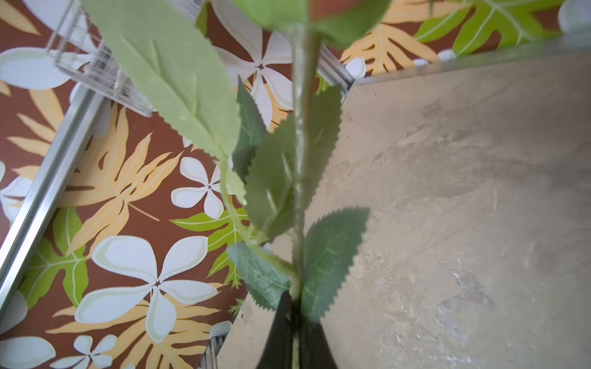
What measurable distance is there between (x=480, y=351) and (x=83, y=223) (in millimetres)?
585

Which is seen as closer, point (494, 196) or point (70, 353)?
point (494, 196)

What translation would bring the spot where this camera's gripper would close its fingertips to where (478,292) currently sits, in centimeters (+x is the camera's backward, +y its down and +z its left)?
(-10.4, 4.7, -17.6)

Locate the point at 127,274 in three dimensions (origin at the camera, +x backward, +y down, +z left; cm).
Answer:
(-43.0, 17.5, 34.6)

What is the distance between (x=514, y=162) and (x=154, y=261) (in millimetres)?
605

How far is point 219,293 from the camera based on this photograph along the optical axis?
54.7cm

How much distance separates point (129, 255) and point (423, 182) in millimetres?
547

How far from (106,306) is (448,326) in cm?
59.4

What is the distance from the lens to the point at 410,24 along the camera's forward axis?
324mm

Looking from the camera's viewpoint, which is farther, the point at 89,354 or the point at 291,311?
the point at 89,354

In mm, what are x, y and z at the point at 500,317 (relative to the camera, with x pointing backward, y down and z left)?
(-183, 110, -182)

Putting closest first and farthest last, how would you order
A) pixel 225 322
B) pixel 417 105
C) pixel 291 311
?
pixel 291 311
pixel 417 105
pixel 225 322

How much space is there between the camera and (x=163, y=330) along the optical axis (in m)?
0.499

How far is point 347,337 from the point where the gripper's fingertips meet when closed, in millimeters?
243

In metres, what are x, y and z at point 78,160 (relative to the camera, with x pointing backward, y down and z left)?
(-0.344, -0.037, 0.359)

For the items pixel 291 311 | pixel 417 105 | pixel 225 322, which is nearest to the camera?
pixel 291 311

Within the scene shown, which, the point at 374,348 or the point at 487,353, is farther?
the point at 374,348

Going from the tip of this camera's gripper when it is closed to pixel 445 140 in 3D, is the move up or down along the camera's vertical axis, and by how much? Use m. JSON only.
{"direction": "up", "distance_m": 0.104}

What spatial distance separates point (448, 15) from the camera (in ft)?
0.933

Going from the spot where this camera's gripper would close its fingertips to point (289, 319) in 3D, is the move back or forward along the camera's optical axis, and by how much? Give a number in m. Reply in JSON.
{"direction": "back", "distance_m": 0.019}

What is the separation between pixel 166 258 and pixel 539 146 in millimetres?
612

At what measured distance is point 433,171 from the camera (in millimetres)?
273

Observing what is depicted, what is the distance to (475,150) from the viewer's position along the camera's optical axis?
0.244 meters

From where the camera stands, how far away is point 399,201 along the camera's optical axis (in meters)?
0.294

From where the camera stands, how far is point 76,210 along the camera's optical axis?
1.201ft

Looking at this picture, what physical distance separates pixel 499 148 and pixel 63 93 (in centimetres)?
60.3

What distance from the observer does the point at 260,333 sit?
417 mm
